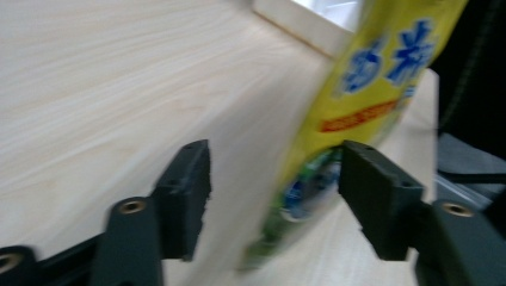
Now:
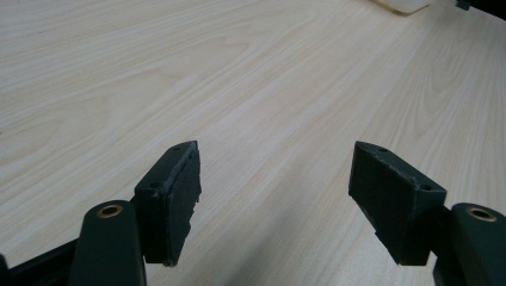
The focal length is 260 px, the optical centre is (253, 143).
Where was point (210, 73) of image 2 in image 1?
[164, 142]
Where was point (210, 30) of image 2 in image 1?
[166, 92]
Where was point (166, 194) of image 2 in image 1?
on the gripper
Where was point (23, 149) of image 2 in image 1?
out of view
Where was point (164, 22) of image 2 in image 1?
[117, 84]
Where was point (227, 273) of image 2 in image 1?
out of view
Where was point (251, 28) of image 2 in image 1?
[207, 87]
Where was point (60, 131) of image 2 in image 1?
out of view
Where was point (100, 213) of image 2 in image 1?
on the gripper
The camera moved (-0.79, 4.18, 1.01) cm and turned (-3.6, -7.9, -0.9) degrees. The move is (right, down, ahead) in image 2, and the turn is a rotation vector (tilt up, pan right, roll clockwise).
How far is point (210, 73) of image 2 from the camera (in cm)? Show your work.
Same point in image 1: (164, 142)
Lens distortion: small
Corrected for the turn = (164, 142) rotated by (3.6, 7.9, 0.9) degrees = (202, 125)
Parallax in y = 125 - 73 = 52 px
Pixels from centre = 125 - 143 = -18 px
Depth = (focal length * move down - pixels from centre * move ahead) / parallax = (260 * 4.18 - (-18) * 1.01) / 52 = (1086.8 - (-18.18)) / 52 = 1104.98 / 52 = 21.2 cm
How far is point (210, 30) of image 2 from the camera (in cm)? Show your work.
Same point in image 1: (166, 92)
Lens distortion: small
Corrected for the turn = (166, 92) rotated by (3.6, 7.9, 0.9) degrees = (204, 76)
Parallax in y = 76 - 30 = 46 px
Pixels from centre = 76 - 143 = -67 px
Depth = (focal length * move down - pixels from centre * move ahead) / parallax = (260 * 4.18 - (-67) * 1.01) / 46 = (1086.8 - (-67.67)) / 46 = 1154.47 / 46 = 25.1 cm
